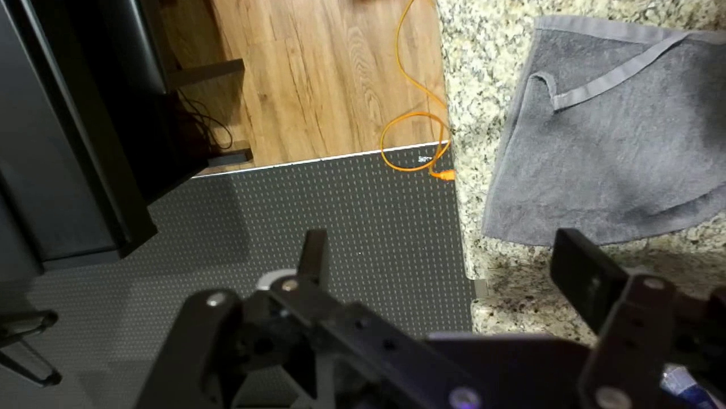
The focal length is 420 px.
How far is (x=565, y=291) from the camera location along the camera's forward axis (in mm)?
152

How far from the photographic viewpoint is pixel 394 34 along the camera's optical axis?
4.379 feet

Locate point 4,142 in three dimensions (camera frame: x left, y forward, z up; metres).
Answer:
(0.723, 0.833, 0.126)

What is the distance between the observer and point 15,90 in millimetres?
783

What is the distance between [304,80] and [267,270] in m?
0.824

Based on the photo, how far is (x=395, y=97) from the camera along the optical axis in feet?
4.634

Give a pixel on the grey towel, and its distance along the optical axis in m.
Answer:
(612, 142), 0.527 m

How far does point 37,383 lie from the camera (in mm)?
2426

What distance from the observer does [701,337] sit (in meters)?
0.112

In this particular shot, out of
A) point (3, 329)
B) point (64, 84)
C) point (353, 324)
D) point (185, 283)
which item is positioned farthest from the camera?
point (3, 329)

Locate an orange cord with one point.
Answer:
(417,117)

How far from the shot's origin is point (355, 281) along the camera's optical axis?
5.735 ft

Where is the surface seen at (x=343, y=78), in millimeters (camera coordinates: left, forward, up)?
(74, 1417, 432)

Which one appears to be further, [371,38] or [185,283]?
[185,283]

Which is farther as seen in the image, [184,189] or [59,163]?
[184,189]

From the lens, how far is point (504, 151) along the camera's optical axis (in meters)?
0.585

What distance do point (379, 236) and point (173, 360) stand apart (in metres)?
1.563

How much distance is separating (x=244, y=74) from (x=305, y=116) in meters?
0.260

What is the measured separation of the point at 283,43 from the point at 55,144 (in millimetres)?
800
